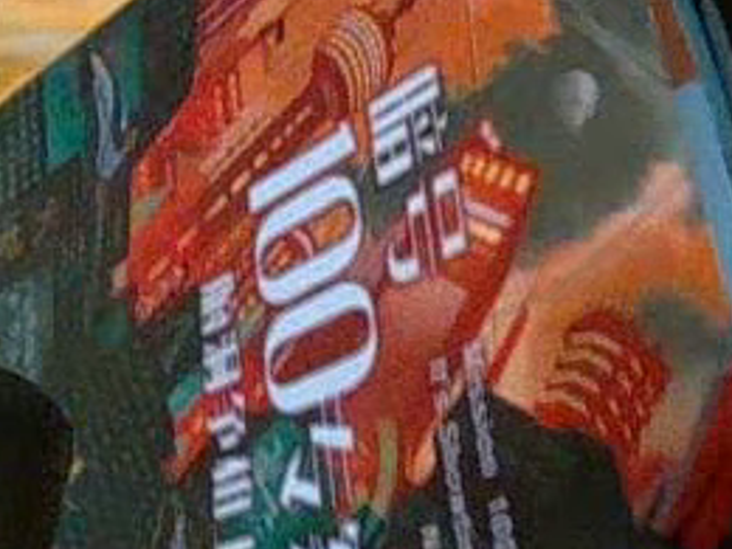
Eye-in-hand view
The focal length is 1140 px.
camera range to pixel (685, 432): 12.1 cm
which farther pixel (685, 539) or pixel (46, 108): pixel (46, 108)
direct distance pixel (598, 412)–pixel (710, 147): 3.2 cm
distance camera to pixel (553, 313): 13.7 cm
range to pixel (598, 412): 13.0 cm
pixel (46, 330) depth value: 22.0 cm
